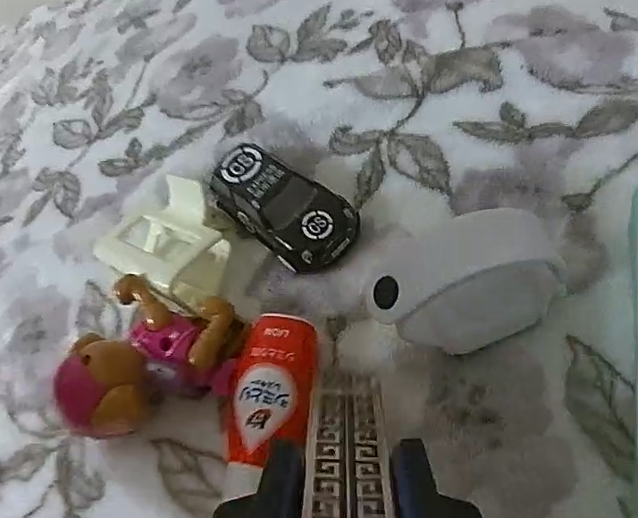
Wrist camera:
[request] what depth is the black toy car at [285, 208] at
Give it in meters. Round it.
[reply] 0.21 m.
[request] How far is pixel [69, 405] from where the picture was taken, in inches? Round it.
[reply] 7 in.
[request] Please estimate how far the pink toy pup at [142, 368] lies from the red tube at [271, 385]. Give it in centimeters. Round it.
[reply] 5 cm.
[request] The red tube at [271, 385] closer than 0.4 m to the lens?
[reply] Yes.
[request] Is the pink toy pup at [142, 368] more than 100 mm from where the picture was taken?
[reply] Yes.
